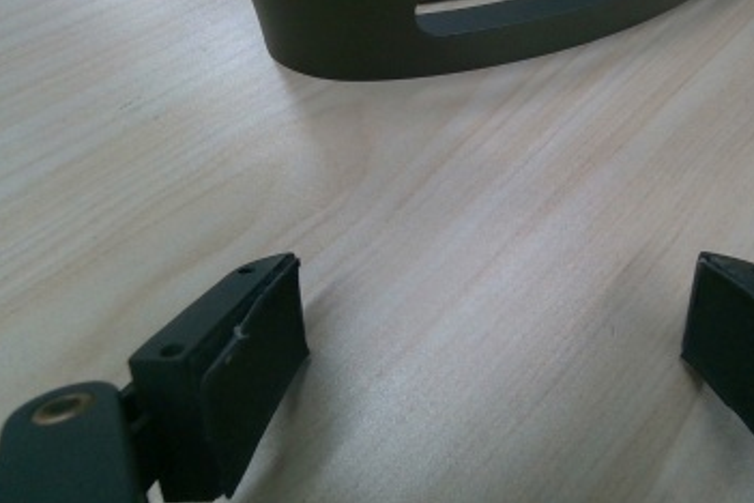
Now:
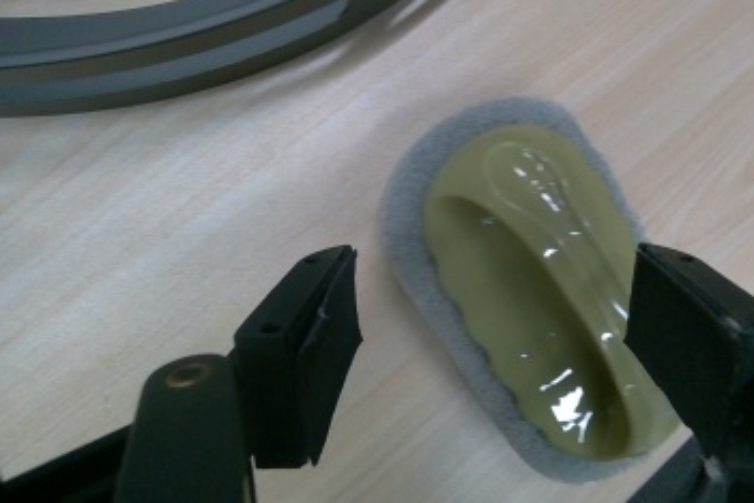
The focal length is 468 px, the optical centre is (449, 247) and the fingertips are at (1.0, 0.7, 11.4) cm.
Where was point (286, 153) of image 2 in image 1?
[709, 68]
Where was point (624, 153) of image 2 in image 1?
out of view
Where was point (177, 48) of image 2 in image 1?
out of view
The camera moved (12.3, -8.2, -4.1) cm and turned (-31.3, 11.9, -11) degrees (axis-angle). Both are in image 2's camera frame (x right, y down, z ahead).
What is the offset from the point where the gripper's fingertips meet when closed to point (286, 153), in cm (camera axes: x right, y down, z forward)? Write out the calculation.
Same point in image 1: (709, 68)
Lens distortion: small
Without the rotation = (709, 68) rotated by (31.3, -11.9, 11) degrees = (736, -221)
Disparity in x = 736 - 286 = 450 px
Pixels from centre = 736 - 449 = 287 px
Depth = (focal length * move right - pixels from centre * move ahead) / disparity = (468 * 12.3 - 287 * (-4.1)) / 450 = (5756.4 - (-1176.7)) / 450 = 6933.1 / 450 = 15.4 cm
Right of the camera = (x - centre x) * depth / focal length = (286 - 449) * 15.4 / 468 = -5.4 cm
Down from the camera = (y - centre y) * depth / focal length = (153 - 247) * 15.4 / 468 = -3.1 cm
Offset = (right, down, depth) - fingertips = (-5.4, -3.1, 15.4) - (1.0, 0.7, 11.4) = (-6.4, -3.8, 4.0) cm
Would the fingertips close on that exact spot? no
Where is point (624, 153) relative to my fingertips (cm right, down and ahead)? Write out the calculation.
Same point in image 1: out of view, so can't triangulate
Depth ~ 18.4 cm
Right of the camera = (x - centre x) * depth / focal length = (624 - 449) * 18.4 / 468 = 6.9 cm
Down from the camera = (y - centre y) * depth / focal length = (153 - 247) * 18.4 / 468 = -3.7 cm
Offset = (right, down, depth) - fingertips = (6.9, -3.7, 18.4) - (1.0, 0.7, 11.4) = (5.9, -4.4, 7.0) cm
Would the fingertips close on that exact spot? no
